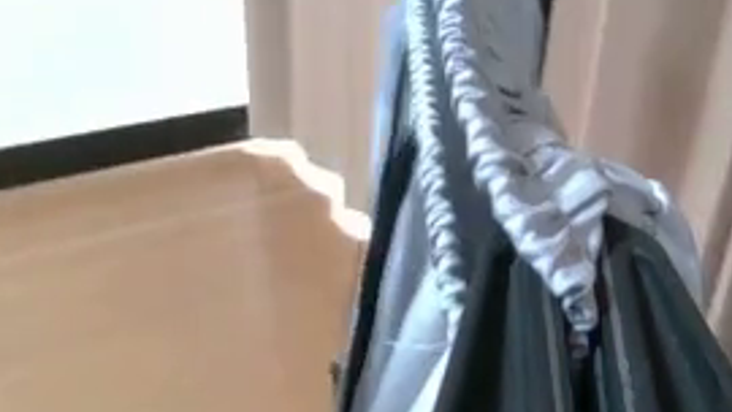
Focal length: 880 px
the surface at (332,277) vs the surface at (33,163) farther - the surface at (33,163)
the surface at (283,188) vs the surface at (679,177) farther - the surface at (283,188)
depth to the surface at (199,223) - 189 cm
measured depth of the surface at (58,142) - 202 cm
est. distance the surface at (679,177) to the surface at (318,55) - 102 cm
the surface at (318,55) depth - 189 cm
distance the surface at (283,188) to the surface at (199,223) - 22 cm
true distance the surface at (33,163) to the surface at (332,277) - 74 cm
